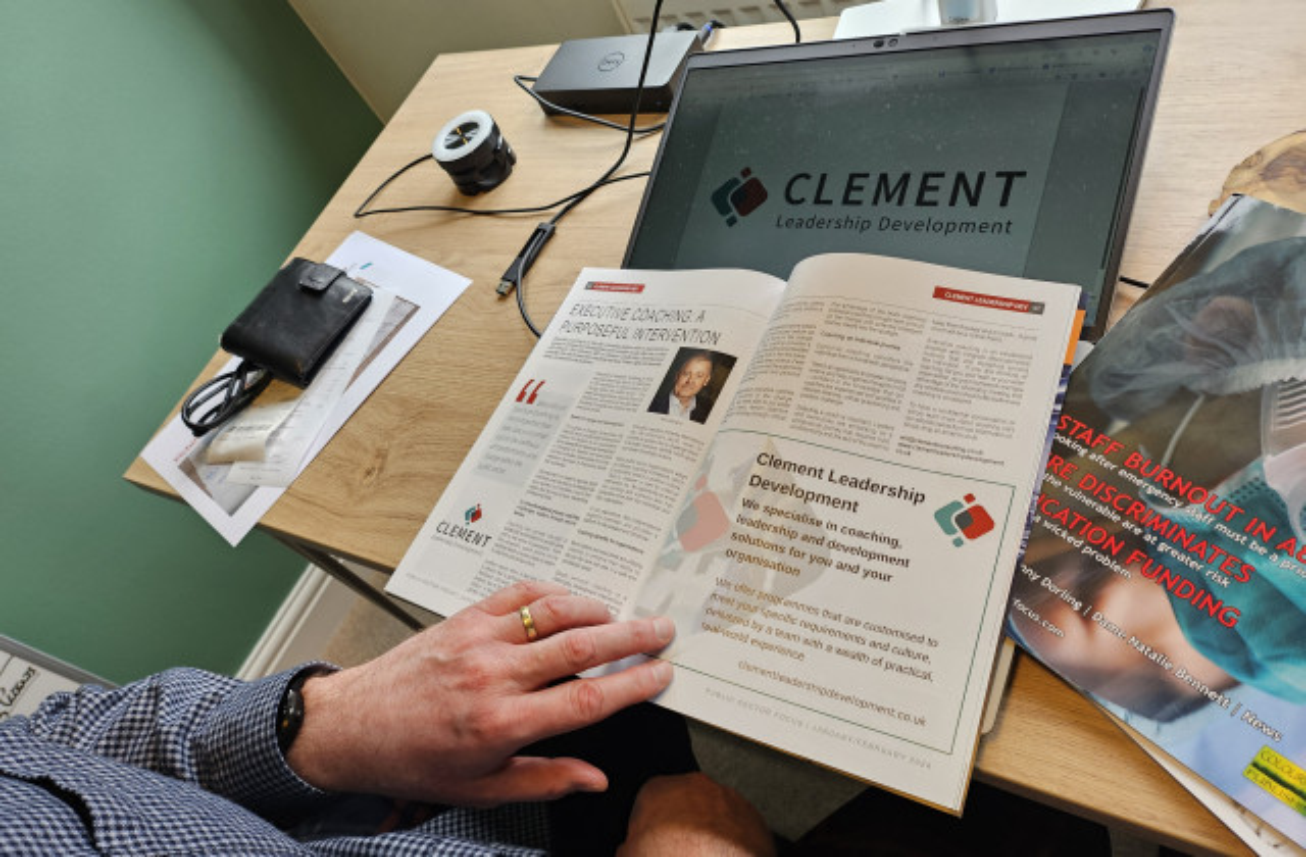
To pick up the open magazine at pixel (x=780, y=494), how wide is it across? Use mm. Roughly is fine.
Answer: 357 mm
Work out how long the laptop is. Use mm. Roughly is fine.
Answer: 378 mm
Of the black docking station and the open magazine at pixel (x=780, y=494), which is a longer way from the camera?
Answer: the black docking station
